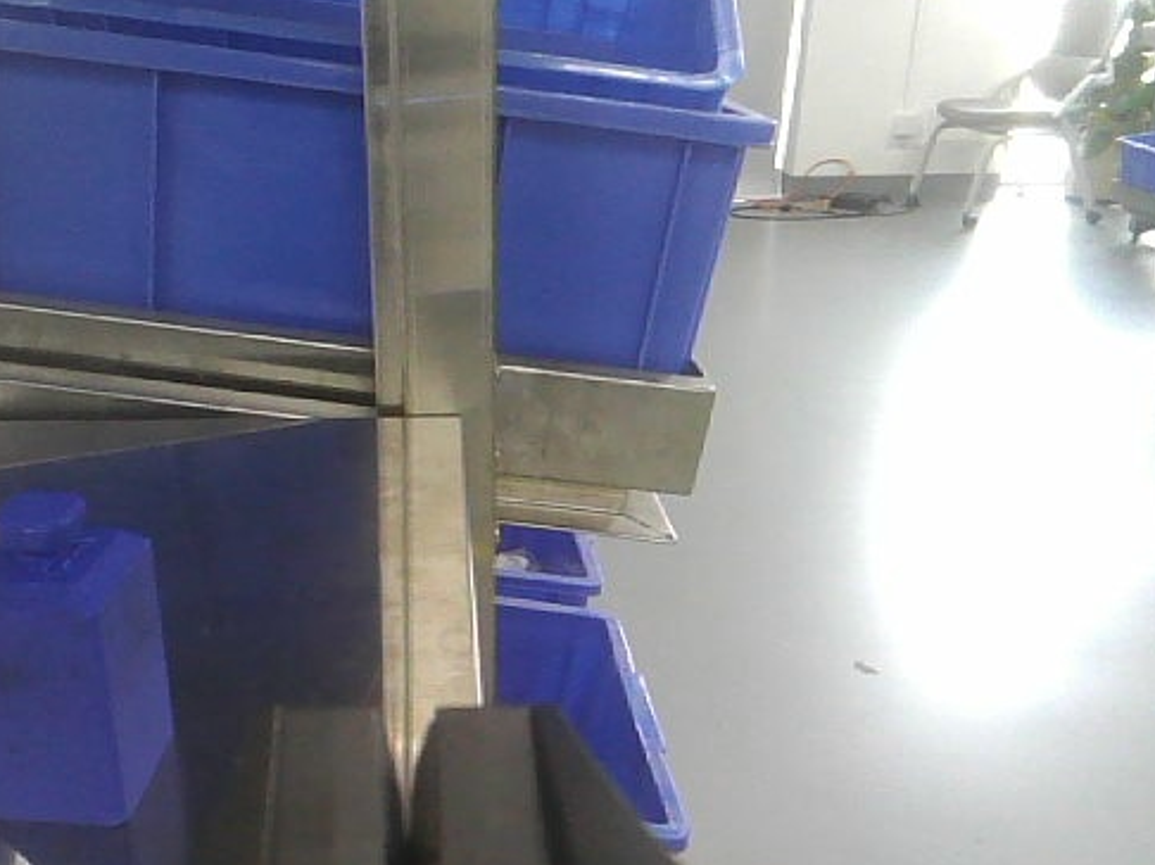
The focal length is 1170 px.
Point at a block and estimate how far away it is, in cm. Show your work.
Position in the image: (58, 661)
Edge pixels: (32, 493), (73, 826)
Size in the image = sqrt((73 - 32)^2 + (826 - 493)^2) = 336 px
True size: about 9.2 cm
Distance = focal length * true size / size in the image = 1170 * 9.2 / 336 = 32.0 cm
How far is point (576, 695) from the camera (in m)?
1.171
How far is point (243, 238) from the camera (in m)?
0.653
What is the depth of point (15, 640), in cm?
30.1
